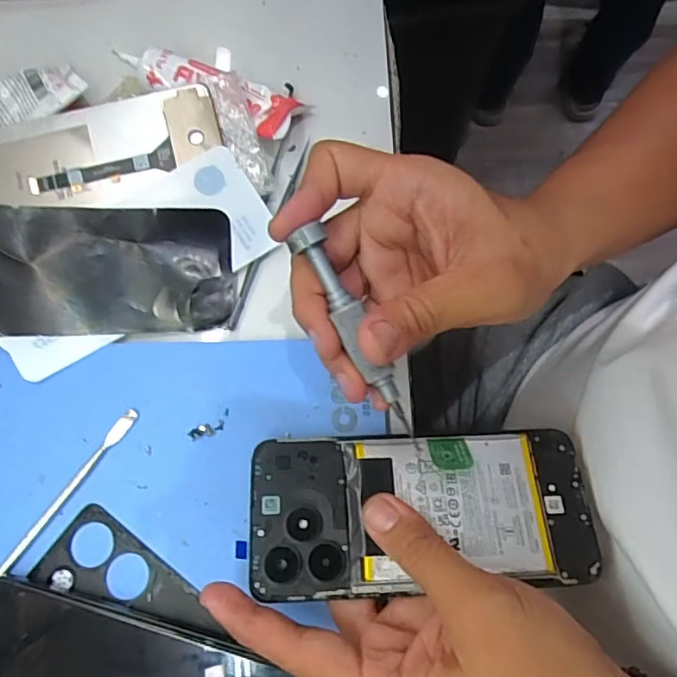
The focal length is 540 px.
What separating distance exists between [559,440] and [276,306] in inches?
6.82

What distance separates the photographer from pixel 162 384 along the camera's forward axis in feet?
0.987

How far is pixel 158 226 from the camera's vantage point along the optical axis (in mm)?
325

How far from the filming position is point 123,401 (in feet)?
0.975

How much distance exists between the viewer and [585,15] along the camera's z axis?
143.7 centimetres

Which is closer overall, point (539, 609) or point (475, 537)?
point (539, 609)

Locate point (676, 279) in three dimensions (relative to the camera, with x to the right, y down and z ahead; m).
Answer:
(0.194, -0.034, 0.312)

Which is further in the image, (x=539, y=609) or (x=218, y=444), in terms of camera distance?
(x=218, y=444)

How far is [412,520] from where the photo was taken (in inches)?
9.71

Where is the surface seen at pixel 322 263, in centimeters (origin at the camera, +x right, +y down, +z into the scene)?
(-0.7, -3.2, 23.6)

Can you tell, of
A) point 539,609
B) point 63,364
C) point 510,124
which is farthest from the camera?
point 510,124

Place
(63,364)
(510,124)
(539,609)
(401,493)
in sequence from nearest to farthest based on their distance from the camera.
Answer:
1. (539,609)
2. (401,493)
3. (63,364)
4. (510,124)

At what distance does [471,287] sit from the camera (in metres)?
0.222

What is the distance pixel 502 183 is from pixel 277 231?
3.787ft

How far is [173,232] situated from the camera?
12.83 inches

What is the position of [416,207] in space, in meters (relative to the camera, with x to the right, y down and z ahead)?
(0.034, -0.057, 0.235)

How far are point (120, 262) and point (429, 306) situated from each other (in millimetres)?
187

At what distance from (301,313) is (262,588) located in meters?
0.126

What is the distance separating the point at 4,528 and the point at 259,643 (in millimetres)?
153

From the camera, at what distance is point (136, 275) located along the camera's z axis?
31.4 centimetres

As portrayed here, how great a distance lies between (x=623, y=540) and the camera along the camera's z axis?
265 mm

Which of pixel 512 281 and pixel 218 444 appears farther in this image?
pixel 218 444

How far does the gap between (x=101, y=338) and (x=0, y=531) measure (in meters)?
0.111
